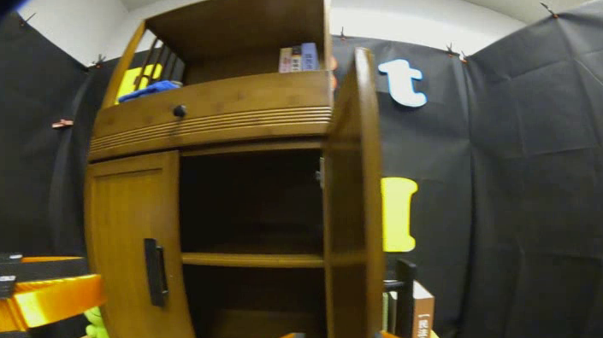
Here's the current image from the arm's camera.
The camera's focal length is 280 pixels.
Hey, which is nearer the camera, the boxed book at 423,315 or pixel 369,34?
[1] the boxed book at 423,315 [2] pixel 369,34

1

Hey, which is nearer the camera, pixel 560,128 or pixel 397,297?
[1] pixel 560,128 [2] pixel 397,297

2

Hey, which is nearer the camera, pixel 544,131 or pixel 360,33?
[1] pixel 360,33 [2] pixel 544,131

2

